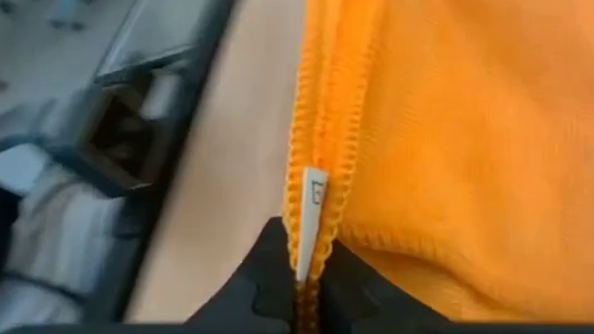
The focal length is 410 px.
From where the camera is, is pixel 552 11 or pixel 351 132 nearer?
pixel 351 132

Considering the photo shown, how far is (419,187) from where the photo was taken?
0.129m

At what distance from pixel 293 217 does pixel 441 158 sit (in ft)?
0.244

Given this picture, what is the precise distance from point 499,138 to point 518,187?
0.019 metres

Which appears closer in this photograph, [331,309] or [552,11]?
[331,309]

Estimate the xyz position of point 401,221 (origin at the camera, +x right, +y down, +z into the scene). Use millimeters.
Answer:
(30, 16, 121)

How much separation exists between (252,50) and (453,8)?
0.122 metres

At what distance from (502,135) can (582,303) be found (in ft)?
0.185

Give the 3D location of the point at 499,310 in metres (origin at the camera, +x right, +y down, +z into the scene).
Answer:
(0.058, 0.042, 0.121)

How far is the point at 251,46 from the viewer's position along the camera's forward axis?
0.254 meters

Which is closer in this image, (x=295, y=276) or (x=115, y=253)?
(x=295, y=276)

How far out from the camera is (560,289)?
119 mm

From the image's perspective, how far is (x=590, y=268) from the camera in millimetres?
120

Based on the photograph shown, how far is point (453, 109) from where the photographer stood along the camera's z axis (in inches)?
5.83

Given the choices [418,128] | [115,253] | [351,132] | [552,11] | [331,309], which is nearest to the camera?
[331,309]

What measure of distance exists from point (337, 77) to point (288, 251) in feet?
0.149

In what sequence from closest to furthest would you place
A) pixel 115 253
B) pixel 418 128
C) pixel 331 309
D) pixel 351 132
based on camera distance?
pixel 331 309, pixel 351 132, pixel 418 128, pixel 115 253

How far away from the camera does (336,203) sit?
0.083m

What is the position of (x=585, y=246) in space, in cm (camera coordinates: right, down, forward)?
(8.3, 2.3, 12.3)

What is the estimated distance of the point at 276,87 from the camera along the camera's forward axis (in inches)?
8.76

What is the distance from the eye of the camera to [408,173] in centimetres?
13.0

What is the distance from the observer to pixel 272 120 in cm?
21.0

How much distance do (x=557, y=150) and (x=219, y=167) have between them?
0.471ft
